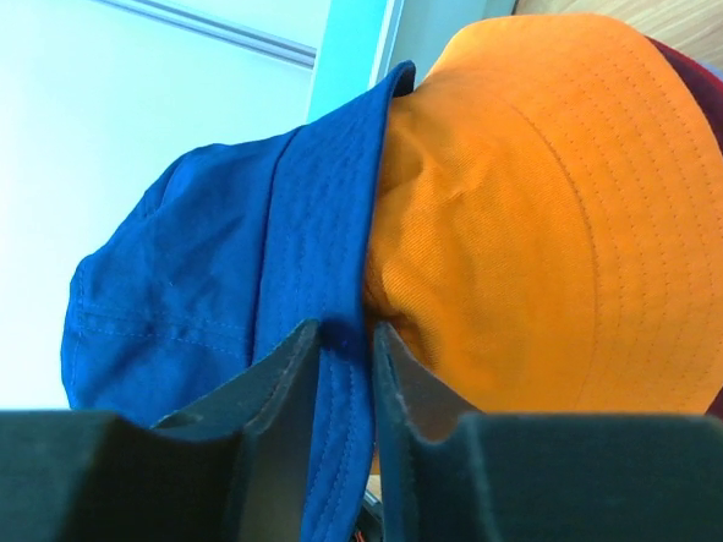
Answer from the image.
<question>which is nearer, point x=390, y=352 or point x=296, y=226</question>
<answer>point x=390, y=352</answer>
<question>Estimate the extra distance from the camera to point x=219, y=119 compared with the orange hat at x=553, y=200.</question>
<answer>73.1 cm</answer>
<question>Depth to the navy brim at x=333, y=224, please.</question>
<answer>14.6 cm</answer>
<question>How far from the camera would you say point x=349, y=218 is?</question>
<answer>14.3 cm</answer>
<question>is point x=464, y=181 more distant from the lens than point x=0, y=234
Write 1 for yes and 0 for no.</question>
<answer>0</answer>
<question>How far into the scene is point x=203, y=334, counting from the camera?</question>
<answer>16.6 cm</answer>
